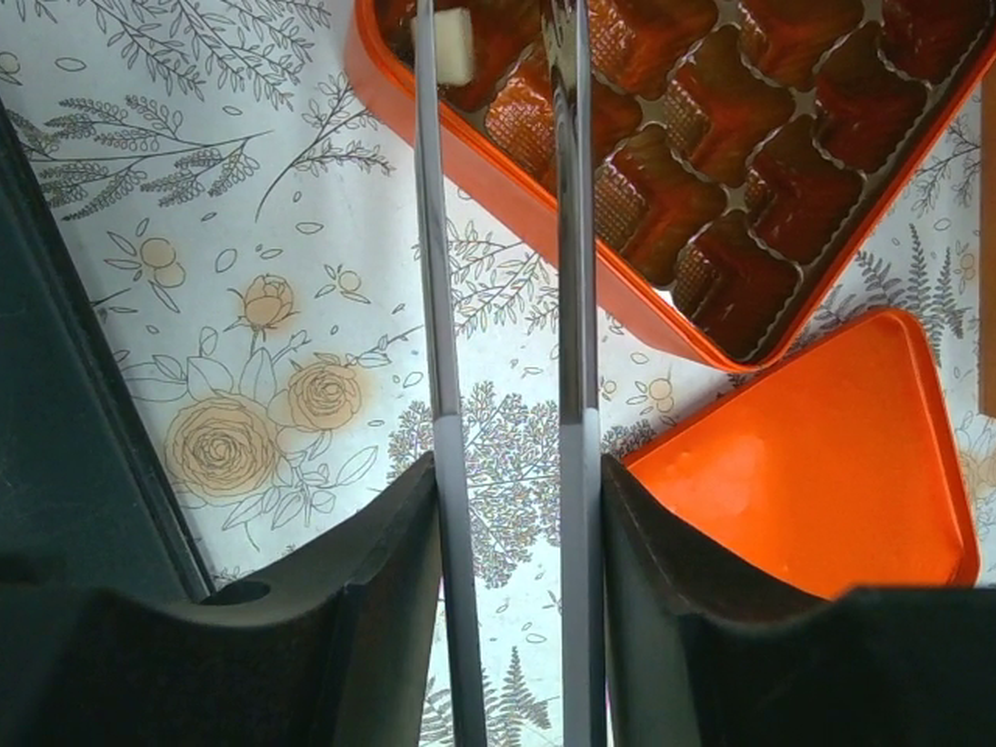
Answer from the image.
If this photo were printed and then turned round through a full circle, which side would the orange compartment box seen at (x=777, y=105) be on, right or left?
[1] right [2] left
=> 1
Suppose the orange lid seen at (x=810, y=473) and the long metal tweezers seen at (x=442, y=361) swapped positions. From the camera's view, which side of the long metal tweezers seen at (x=442, y=361) would the orange lid seen at (x=810, y=473) sit on, left or right?
[1] right [2] left
=> 2
Which statement about distance from the camera is false: the long metal tweezers seen at (x=442, y=361) is nearer or the orange lid seen at (x=810, y=473) is nearer?
[1] the long metal tweezers is nearer [2] the orange lid is nearer
=> 2
Copying the photo's arrangement of the long metal tweezers seen at (x=442, y=361) and the orange lid seen at (x=810, y=473) onto a shelf, which side would the long metal tweezers seen at (x=442, y=361) occupy, right or left?
[1] right [2] left
=> 2
Starting at the camera, which would the arm touch after the shorter straight move, the long metal tweezers seen at (x=442, y=361) or the orange lid seen at (x=810, y=473)?
[1] the long metal tweezers [2] the orange lid
=> 1
If an object at the centre and the black tray seen at (x=16, y=473) were listed from right to left, would the black tray seen at (x=16, y=473) be listed after or before the centre object?
[1] before [2] after
=> 2
